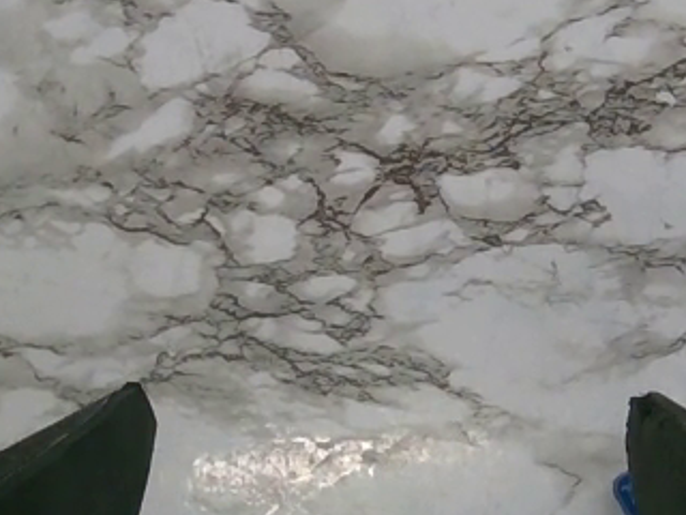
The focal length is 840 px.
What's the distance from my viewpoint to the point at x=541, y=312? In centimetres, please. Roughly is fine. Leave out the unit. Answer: 32
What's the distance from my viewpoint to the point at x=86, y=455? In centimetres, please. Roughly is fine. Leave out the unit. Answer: 12
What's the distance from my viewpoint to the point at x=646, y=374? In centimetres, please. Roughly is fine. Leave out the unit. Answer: 31
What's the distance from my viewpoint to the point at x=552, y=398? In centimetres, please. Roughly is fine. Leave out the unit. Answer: 31
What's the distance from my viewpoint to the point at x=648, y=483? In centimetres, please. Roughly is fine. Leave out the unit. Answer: 13
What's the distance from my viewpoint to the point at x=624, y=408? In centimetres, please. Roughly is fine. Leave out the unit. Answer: 30
